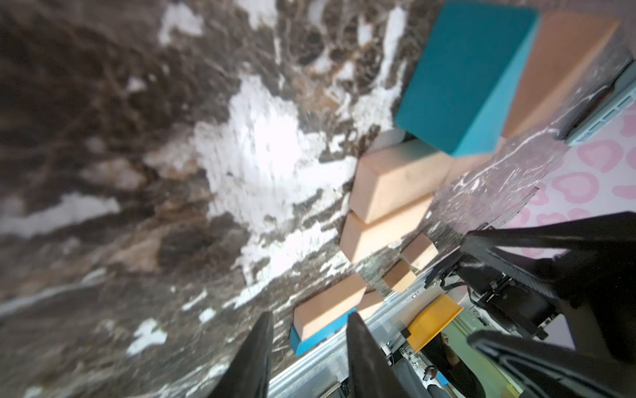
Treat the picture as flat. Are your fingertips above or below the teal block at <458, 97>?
In the picture, the fingertips are below the teal block at <458, 97>.
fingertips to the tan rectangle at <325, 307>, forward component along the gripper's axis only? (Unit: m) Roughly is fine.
Looks like 0.05 m.
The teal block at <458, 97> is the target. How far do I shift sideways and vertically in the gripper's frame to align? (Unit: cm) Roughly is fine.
The alignment correction needed for the teal block at <458, 97> in gripper coordinates is 5 cm right and 8 cm up.
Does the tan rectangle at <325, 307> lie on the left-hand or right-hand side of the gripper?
That's right.
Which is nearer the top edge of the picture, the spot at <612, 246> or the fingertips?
The spot at <612, 246> is closer to the top edge than the fingertips.
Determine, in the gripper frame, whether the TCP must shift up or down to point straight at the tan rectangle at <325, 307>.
In the gripper's frame, pointing straight at the tan rectangle at <325, 307> requires the gripper to move down.
